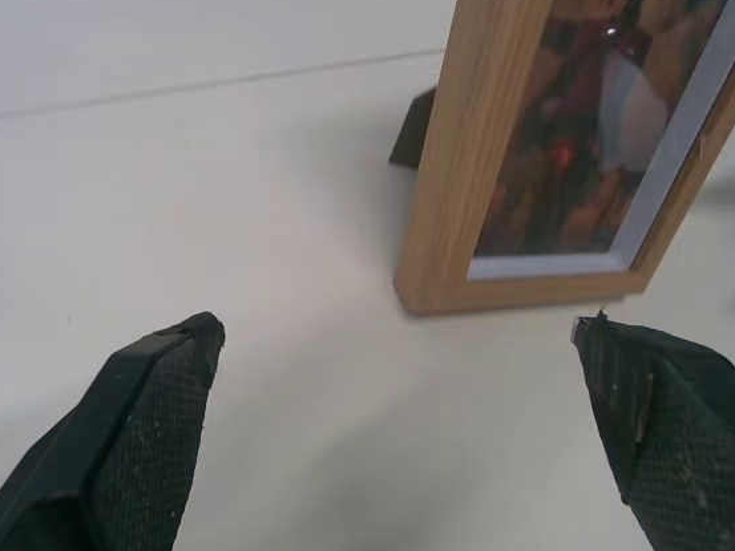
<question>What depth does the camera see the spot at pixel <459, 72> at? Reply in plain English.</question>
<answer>Seen from the camera, the spot at pixel <459, 72> lies at a depth of 174 millimetres.</answer>
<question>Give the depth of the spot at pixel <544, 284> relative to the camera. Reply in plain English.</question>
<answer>Along the camera's viewing axis, the spot at pixel <544, 284> is 221 millimetres out.</answer>
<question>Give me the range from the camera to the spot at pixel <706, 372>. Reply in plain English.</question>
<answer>In camera coordinates, the spot at pixel <706, 372> has a depth of 72 millimetres.</answer>
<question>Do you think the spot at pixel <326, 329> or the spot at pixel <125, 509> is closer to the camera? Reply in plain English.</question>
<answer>Weighing the spot at pixel <326, 329> against the spot at pixel <125, 509> for camera distance, the nearer is the spot at pixel <125, 509>.</answer>
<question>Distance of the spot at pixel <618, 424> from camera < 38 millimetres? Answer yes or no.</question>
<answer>No</answer>
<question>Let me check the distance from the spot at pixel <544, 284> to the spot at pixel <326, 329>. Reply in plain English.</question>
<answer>The vector from the spot at pixel <544, 284> to the spot at pixel <326, 329> has a length of 95 millimetres.</answer>
